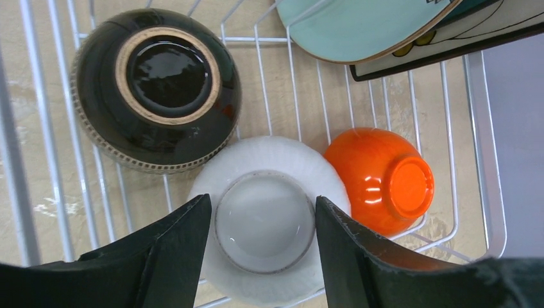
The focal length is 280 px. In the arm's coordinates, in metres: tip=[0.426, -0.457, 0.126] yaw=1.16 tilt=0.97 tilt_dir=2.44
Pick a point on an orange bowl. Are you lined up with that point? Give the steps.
Orange bowl: at (382, 168)
Spot straight below the gripper: (261, 201)
Offset right in the picture ≈ 0.116 m
Offset up in the picture ≈ 0.020 m
Picture right, in the arm's axes = (cos(yaw), sin(yaw)) = (cos(1.16), sin(1.16)) = (0.399, 0.917)
Picture up, in the arm's axes = (-sin(yaw), cos(yaw)) = (-0.917, 0.399)
Move = offset right × picture right + offset up × picture up = 0.116 × (0.399, 0.917) + 0.020 × (-0.917, 0.399) = (0.028, 0.114) m
Target = tip + move = (0.426, -0.457) + (0.028, 0.114) = (0.454, -0.343) m
Distance to move = √(0.028² + 0.114²) = 0.117 m
Lined up (within 0.02 m)? 0.117 ≥ 0.02, so no
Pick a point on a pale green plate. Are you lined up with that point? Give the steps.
Pale green plate: at (356, 30)
Spot straight below the gripper: (261, 201)
Offset right in the picture ≈ 0.077 m
Offset up in the picture ≈ 0.120 m
Picture right, in the arm's axes = (cos(yaw), sin(yaw)) = (cos(1.16), sin(1.16)) = (0.399, 0.917)
Picture up, in the arm's axes = (-sin(yaw), cos(yaw)) = (-0.917, 0.399)
Move = offset right × picture right + offset up × picture up = 0.077 × (0.399, 0.917) + 0.120 × (-0.917, 0.399) = (-0.079, 0.118) m
Target = tip + move = (0.426, -0.457) + (-0.079, 0.118) = (0.347, -0.339) m
Distance to move = √((-0.079)² + 0.118²) = 0.142 m
Lined up (within 0.02 m)? 0.142 ≥ 0.02, so no
